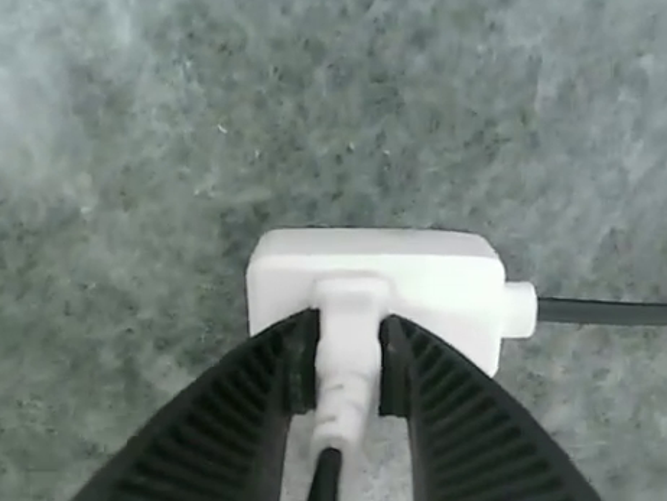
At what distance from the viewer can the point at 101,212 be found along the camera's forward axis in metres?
0.129

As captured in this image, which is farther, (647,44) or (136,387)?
(136,387)

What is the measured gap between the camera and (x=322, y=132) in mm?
121

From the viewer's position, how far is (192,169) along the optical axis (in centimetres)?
12.5

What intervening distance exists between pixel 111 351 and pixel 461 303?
73 mm

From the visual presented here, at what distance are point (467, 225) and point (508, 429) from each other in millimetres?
44

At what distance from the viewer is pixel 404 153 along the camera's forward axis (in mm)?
122

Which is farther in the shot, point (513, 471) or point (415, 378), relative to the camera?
point (415, 378)

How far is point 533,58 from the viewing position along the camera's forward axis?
0.373 ft

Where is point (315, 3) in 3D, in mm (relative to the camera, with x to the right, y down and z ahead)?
(-3, -43, 113)

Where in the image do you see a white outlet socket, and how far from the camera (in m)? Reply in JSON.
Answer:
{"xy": [446, 295], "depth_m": 0.126}

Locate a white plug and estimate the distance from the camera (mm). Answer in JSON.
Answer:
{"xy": [348, 355], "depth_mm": 120}

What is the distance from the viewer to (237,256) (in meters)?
0.131

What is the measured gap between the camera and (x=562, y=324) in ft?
0.436

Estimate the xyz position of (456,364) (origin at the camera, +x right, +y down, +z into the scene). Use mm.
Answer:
(21, 20, 112)

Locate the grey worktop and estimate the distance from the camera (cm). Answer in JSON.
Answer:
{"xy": [612, 55], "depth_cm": 11.3}

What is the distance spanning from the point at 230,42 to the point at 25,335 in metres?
0.074

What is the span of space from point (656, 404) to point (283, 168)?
95mm

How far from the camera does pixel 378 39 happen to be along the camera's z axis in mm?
114

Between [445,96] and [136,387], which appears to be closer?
[445,96]
